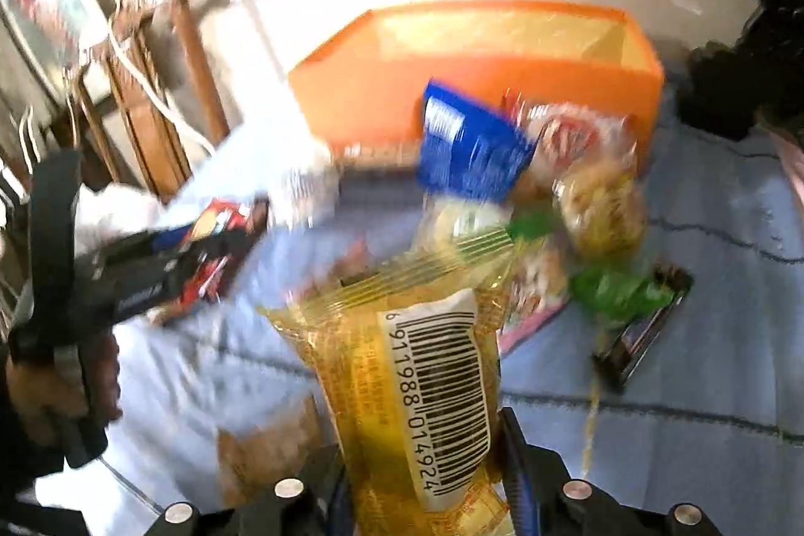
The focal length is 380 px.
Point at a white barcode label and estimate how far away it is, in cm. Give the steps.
Location: (431, 344)
Edges: (398, 411), (484, 394)
Size in the image = √((484 - 398)² + (411 - 394)²) = 88 px
True size ≈ 2.2 cm
Depth = focal length × true size / size in the image = 380 × 2.2 / 88 = 9.5 cm
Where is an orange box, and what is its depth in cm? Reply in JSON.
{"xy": [359, 88], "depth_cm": 28.6}
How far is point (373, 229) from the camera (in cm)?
31.7
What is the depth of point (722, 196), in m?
0.28
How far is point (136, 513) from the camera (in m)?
0.21
